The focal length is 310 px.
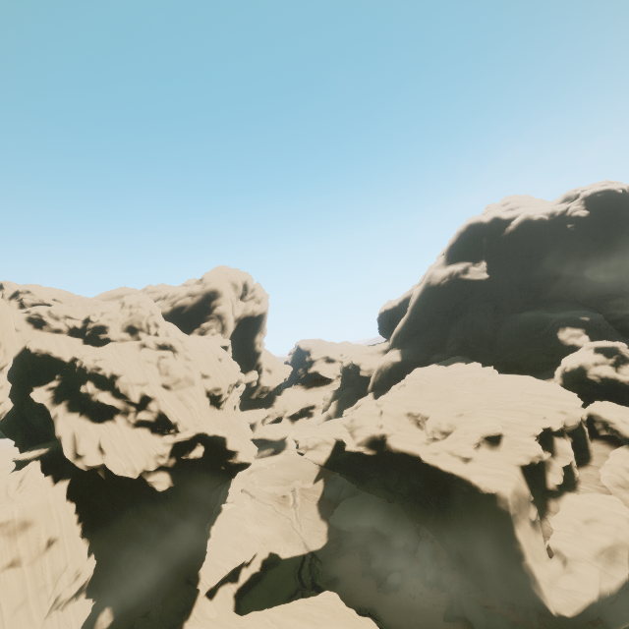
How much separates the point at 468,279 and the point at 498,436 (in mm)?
38416

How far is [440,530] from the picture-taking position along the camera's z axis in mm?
31734

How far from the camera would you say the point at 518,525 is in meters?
27.6

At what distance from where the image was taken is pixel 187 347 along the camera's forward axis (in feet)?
172

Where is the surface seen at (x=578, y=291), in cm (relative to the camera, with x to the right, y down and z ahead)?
(4906, -429, 5847)

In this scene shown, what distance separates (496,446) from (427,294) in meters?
43.0

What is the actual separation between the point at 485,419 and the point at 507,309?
116 ft

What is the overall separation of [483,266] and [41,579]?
7830 cm

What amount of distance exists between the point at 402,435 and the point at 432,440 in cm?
364

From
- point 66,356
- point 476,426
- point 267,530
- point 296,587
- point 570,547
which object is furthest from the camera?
point 267,530

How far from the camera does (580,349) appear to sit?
46156 mm

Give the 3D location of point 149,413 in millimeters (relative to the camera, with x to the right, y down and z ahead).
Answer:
(-22524, 13515, 43031)

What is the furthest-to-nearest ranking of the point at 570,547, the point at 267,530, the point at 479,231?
the point at 479,231 > the point at 267,530 > the point at 570,547

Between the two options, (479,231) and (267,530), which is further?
(479,231)

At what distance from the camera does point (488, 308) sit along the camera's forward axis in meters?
62.2

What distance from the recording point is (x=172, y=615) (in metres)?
36.1

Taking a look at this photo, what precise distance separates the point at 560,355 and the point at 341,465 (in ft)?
126

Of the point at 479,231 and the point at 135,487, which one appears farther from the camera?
the point at 479,231

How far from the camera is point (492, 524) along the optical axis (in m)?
28.5

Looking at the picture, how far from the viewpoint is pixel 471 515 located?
29.7 metres

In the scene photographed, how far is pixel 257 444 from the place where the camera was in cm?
7931

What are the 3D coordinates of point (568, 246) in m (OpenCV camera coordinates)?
(48.59, -13.07, 60.16)

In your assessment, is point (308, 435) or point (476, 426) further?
point (308, 435)
